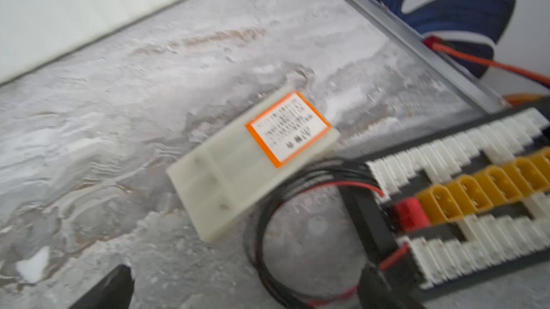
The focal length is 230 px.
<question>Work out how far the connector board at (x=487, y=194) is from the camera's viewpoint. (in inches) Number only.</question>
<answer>5</answer>
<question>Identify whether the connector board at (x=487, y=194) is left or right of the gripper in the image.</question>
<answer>right</answer>
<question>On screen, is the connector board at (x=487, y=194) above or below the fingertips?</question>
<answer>above</answer>
